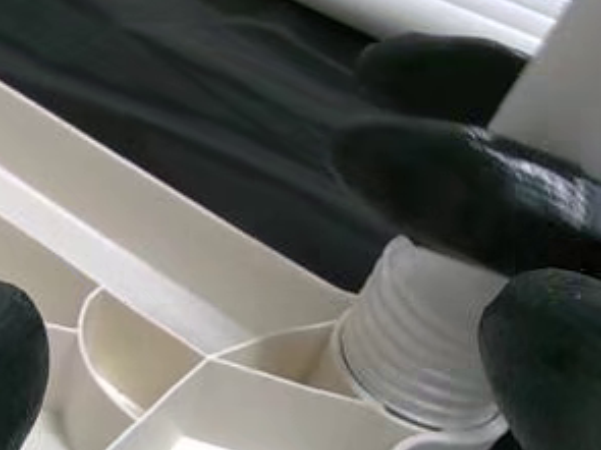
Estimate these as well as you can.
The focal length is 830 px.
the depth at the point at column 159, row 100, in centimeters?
37.0 centimetres
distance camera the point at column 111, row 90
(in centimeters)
36.2 centimetres
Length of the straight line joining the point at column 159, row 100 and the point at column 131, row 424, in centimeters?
20.3 centimetres
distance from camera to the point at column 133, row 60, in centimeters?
39.4 centimetres
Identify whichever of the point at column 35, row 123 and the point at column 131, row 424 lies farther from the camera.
the point at column 35, row 123
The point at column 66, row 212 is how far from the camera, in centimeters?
28.3 centimetres
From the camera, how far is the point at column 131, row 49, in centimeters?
40.2 centimetres
